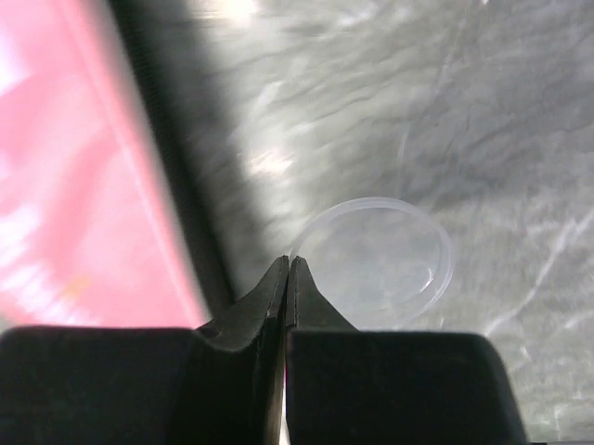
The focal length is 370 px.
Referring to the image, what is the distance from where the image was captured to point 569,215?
0.544ft

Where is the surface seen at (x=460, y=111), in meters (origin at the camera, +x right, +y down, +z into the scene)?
(0.064, -0.045, 0.149)

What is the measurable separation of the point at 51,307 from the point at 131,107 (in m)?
0.121

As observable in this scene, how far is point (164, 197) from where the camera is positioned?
5.63 inches

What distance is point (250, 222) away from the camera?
0.613 feet

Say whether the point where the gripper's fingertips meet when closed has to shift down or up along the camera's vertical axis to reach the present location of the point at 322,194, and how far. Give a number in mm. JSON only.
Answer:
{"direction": "up", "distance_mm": 31}

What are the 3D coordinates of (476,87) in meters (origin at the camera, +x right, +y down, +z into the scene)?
(0.069, -0.053, 0.144)

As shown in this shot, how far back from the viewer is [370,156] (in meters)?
0.163

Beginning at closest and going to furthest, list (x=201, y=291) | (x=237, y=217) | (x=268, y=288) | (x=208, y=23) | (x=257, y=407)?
1. (x=257, y=407)
2. (x=268, y=288)
3. (x=208, y=23)
4. (x=201, y=291)
5. (x=237, y=217)

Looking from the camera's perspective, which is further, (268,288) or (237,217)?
(237,217)

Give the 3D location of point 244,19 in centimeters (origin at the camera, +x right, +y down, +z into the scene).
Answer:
(-2.3, -7.9, 14.2)

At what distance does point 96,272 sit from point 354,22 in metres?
0.154

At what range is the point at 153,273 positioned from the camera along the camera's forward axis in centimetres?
16.1

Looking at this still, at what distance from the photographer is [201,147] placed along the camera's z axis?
0.558 ft

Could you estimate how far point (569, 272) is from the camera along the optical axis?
0.592ft

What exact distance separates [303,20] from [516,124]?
0.315 feet

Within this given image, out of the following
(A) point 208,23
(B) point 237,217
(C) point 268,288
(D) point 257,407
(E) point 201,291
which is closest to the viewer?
(D) point 257,407

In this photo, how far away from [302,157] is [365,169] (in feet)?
0.096

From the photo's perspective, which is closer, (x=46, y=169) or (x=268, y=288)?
(x=268, y=288)

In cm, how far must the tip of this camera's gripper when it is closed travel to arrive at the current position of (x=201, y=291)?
4.6

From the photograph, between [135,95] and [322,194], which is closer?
[135,95]

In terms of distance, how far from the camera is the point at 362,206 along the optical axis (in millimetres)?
175

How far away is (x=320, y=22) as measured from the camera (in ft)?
0.458

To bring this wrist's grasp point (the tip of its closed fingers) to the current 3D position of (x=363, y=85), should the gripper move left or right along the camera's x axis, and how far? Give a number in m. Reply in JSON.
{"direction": "right", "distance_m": 0.029}

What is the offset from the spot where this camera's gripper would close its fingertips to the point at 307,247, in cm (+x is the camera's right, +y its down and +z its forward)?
(0.7, -0.4, 4.1)

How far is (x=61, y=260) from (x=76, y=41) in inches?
3.85

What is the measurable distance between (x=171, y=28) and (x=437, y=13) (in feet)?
0.341
